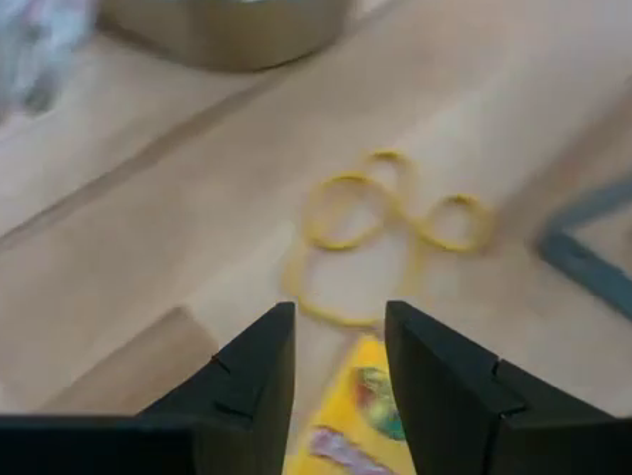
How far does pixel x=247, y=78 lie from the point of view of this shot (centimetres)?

Depth: 17.3cm.

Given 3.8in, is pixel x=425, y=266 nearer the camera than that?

no

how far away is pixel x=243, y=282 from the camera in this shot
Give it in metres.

That's 0.151m.

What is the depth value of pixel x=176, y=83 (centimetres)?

I'd say 16.6cm.

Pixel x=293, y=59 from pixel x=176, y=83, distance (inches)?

Roughly 1.8in in a straight line.

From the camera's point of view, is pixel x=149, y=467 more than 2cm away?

yes

